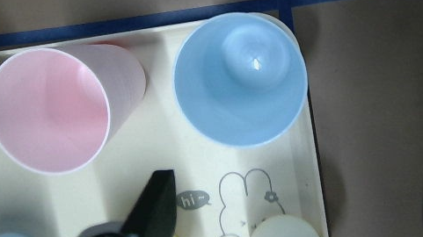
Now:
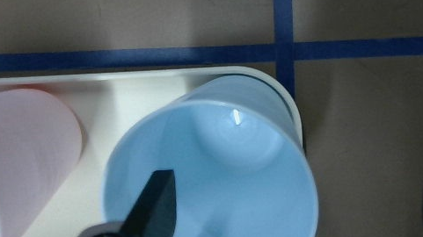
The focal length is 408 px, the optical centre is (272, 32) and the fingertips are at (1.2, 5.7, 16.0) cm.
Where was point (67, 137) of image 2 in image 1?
[135, 75]
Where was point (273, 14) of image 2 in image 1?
out of view
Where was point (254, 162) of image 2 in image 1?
[271, 82]
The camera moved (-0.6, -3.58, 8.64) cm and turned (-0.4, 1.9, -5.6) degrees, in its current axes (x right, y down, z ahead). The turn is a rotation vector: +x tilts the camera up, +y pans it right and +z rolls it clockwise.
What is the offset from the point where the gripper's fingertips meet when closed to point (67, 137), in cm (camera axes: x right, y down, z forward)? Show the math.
Same point in image 1: (135, 75)
Lens distortion: small
With the camera's turn undone = (135, 75) rotated by (0.4, -1.9, 5.6) degrees = (116, 58)
Shift in y = 58 - 137 = -79 px
Pixels from centre = 58 - 32 = 26 px
Depth = (focal length * move down - pixels from centre * move ahead) / shift = (408 * (-3.58) - 26 * 8.64) / (-79) = (-1460.64 - 224.64) / (-79) = -1685.28 / (-79) = 21.3 cm
Right of the camera = (x - centre x) * depth / focal length = (67 - 272) * 21.3 / 408 = -10.7 cm
Down from the camera = (y - centre y) * depth / focal length = (137 - 32) * 21.3 / 408 = 5.5 cm
Offset = (right, down, depth) - fingertips = (-10.7, 5.5, 21.3) - (1.2, 5.7, 16.0) = (-11.9, -0.2, 5.3) cm
Would closing now pinch that exact spot? no
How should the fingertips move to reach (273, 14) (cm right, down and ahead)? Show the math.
Same point in image 1: out of view, so can't triangulate
Depth: about 21.7 cm
Right of the camera = (x - centre x) * depth / focal length = (273 - 272) * 21.7 / 408 = 0.1 cm
Down from the camera = (y - centre y) * depth / focal length = (14 - 32) * 21.7 / 408 = -1.0 cm
Offset = (right, down, depth) - fingertips = (0.1, -1.0, 21.7) - (1.2, 5.7, 16.0) = (-1.1, -6.7, 5.7) cm
Would closing now pinch that exact spot? no
